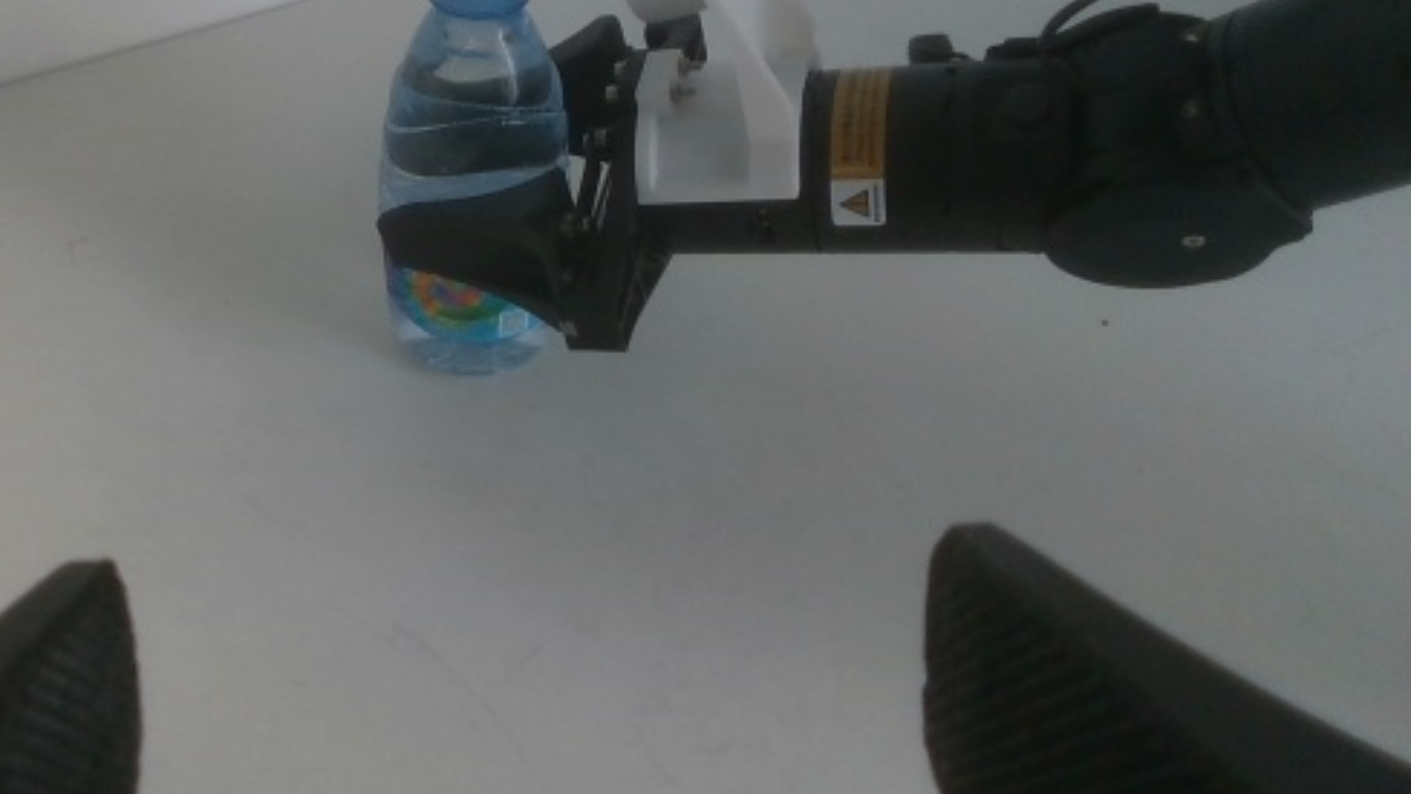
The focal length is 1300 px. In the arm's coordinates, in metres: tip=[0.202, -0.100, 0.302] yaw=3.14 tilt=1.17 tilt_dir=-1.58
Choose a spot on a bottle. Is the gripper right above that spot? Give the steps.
Bottle: at (477, 171)
Going straight down, the gripper lands: below the image
Offset right in the image ≈ -0.009 m
Offset up in the image ≈ 0.255 m
Image right, in the arm's axes = (cos(yaw), sin(yaw)) = (cos(3.14), sin(3.14)) = (-1.000, 0.002)
Image up, in the arm's axes = (-sin(yaw), cos(yaw)) = (-0.002, -1.000)
Move = offset right × image right + offset up × image up = -0.009 × (-1.000, 0.002) + 0.255 × (-0.002, -1.000) = (0.008, -0.255) m
New position = tip + move = (0.202, -0.100) + (0.008, -0.255) = (0.210, -0.355) m
Length of the move = √(0.008² + (-0.255)²) = 0.255 m
Lined up (within 0.02 m)? 0.255 ≥ 0.02, so no
